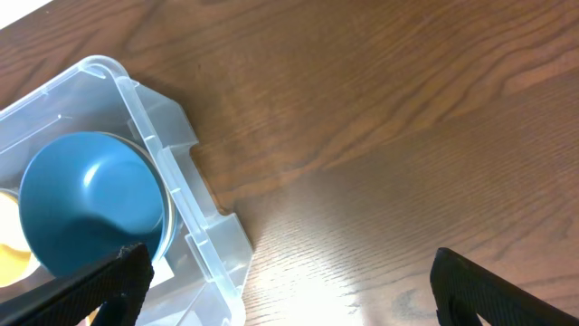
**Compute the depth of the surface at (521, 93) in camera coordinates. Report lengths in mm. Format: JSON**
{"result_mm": 333}

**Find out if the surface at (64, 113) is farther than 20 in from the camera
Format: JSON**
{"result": false}

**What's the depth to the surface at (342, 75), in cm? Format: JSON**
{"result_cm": 35.7}

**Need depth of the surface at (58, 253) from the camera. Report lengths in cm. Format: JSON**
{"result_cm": 32.4}

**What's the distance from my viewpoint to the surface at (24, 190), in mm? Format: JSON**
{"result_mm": 299}

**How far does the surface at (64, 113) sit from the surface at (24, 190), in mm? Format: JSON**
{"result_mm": 89}

